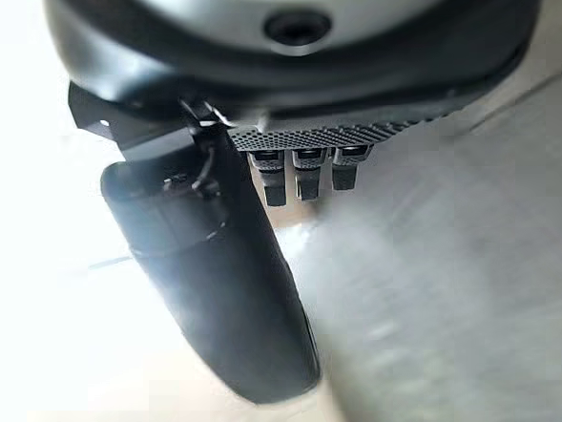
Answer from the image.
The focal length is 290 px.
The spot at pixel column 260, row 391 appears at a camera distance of 110 millimetres.
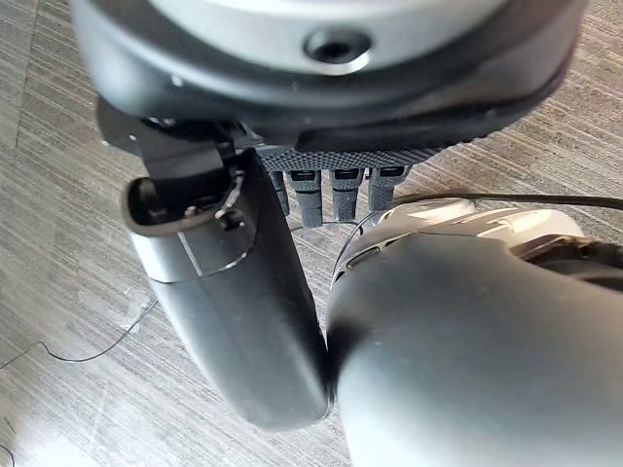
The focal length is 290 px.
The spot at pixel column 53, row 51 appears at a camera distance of 667 millimetres.
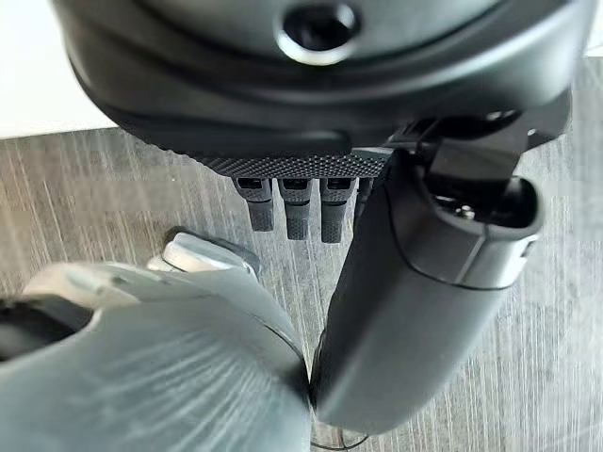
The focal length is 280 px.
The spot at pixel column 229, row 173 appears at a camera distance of 120 millimetres.
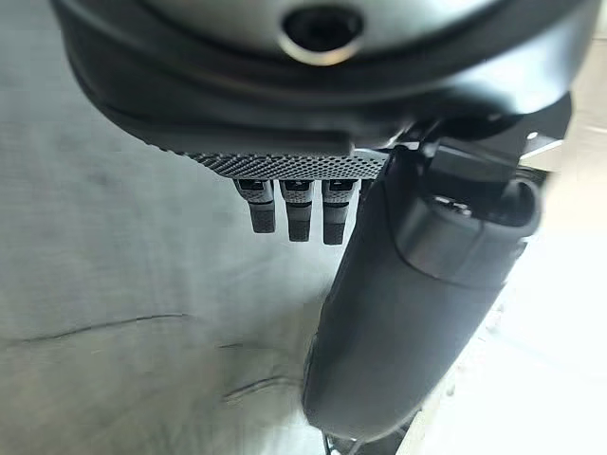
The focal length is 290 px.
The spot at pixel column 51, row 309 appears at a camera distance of 533 millimetres.
